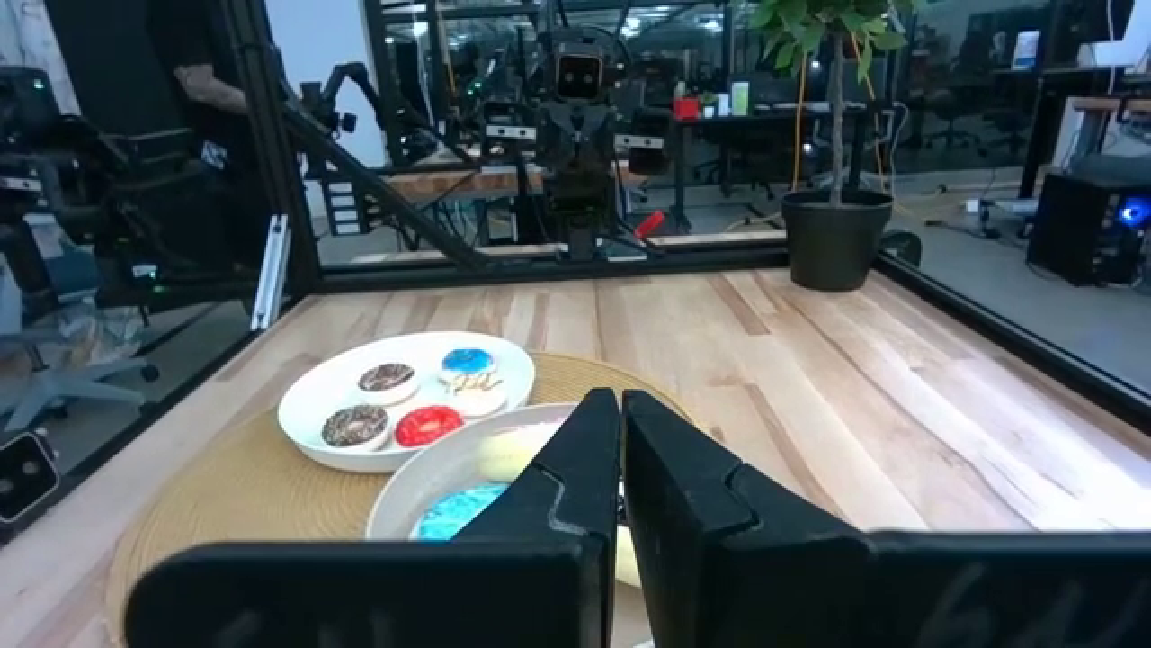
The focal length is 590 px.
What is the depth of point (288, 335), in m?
0.637
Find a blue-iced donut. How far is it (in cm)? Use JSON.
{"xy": [454, 512], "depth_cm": 29.3}
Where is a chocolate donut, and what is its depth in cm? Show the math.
Position in the image: (356, 423)
Endpoints: (323, 432), (386, 419)
Span in pixels = √((386 - 323)² + (432 - 419)²) = 64 px
Physical span ≈ 4.4 cm
Depth = focal length · physical span / span in pixels = 590 · 4.4 / 64 = 40.6 cm
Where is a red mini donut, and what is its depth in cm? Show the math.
Position in the image: (428, 422)
Endpoints: (397, 438), (453, 410)
Span in pixels = √((453 - 397)² + (438 - 410)²) = 63 px
Physical span ≈ 4.3 cm
Depth = focal length · physical span / span in pixels = 590 · 4.3 / 63 = 40.3 cm
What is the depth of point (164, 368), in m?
2.391
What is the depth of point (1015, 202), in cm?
400.4
